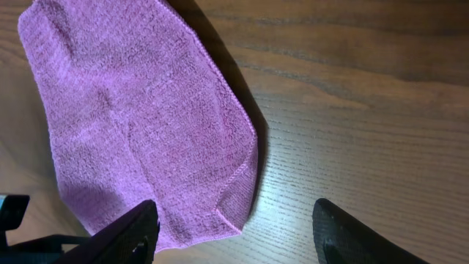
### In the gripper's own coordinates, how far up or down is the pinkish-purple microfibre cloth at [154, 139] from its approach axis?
Down 3.7cm.

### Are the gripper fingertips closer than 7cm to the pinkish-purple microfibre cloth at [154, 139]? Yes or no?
No.

